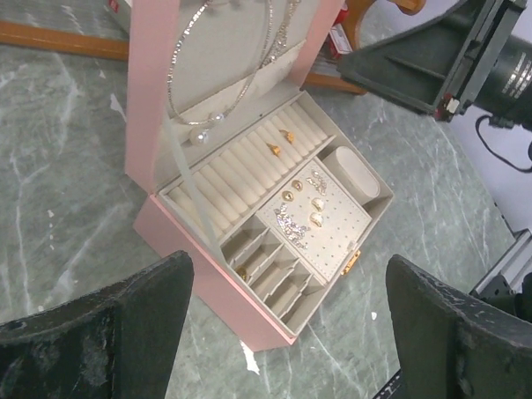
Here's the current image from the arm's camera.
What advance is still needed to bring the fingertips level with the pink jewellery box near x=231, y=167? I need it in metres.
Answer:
around 0.184 meters
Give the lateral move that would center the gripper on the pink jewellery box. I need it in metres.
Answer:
0.066 meters to the left
